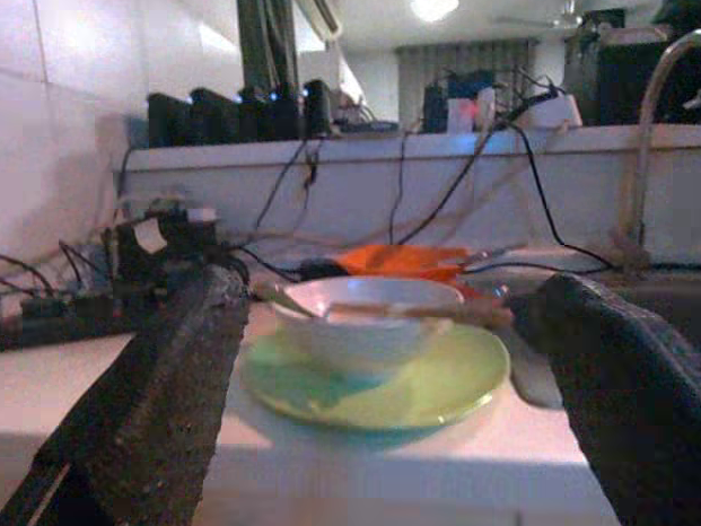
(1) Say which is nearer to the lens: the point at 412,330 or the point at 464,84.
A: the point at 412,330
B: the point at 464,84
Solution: A
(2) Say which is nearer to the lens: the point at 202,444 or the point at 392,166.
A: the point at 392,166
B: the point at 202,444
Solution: B
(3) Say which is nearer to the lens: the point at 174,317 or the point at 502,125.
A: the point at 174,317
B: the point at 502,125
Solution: A
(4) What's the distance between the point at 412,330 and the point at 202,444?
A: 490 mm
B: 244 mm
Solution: B
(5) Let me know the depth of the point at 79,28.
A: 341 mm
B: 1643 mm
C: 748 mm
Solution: C
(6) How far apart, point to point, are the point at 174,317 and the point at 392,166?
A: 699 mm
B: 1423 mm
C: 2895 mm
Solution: A
